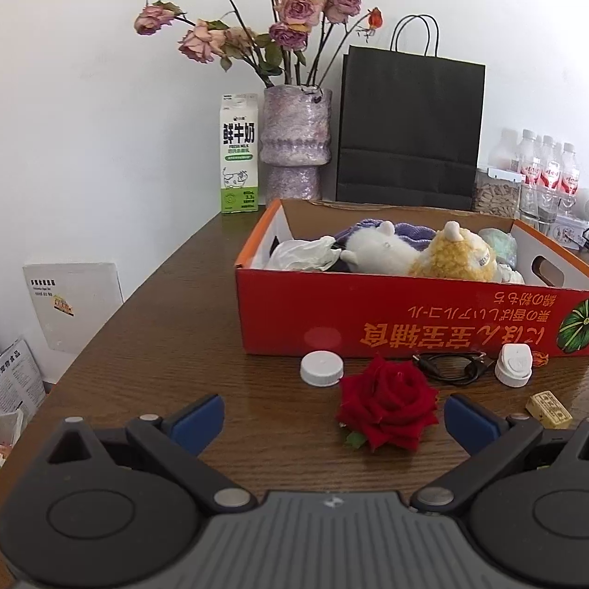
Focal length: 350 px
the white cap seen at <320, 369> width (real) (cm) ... 3.0
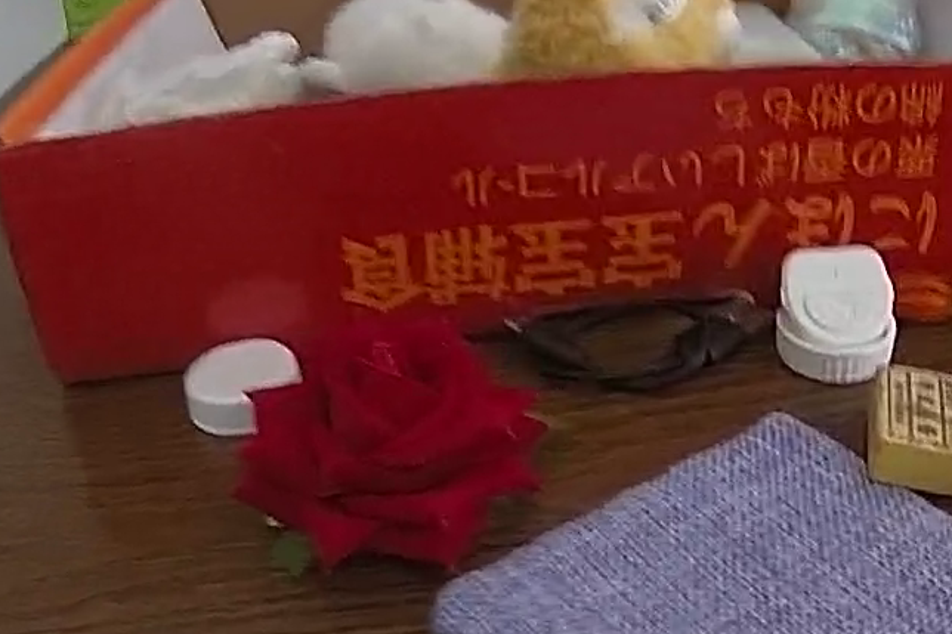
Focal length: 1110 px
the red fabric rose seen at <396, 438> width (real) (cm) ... 5.0
